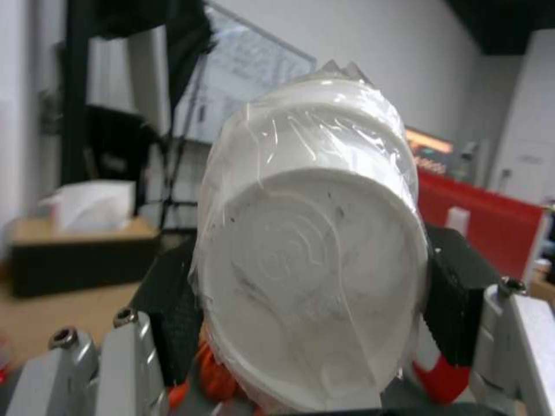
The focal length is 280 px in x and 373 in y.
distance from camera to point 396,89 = 3.86 meters
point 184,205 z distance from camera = 2.75 meters
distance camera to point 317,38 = 3.01 meters
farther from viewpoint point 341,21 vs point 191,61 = point 341,21
